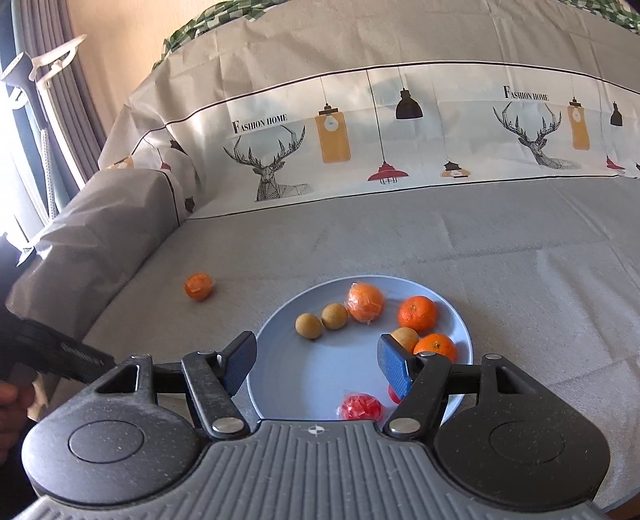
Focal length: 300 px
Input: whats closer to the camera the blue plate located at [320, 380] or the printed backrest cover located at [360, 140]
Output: blue plate
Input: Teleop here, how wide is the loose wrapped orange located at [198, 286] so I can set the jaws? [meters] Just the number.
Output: 0.042
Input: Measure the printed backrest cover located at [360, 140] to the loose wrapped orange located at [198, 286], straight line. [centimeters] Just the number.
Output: 43.0
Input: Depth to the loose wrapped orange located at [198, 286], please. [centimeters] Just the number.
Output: 37.7
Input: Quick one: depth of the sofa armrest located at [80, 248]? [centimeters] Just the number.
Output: 34.2
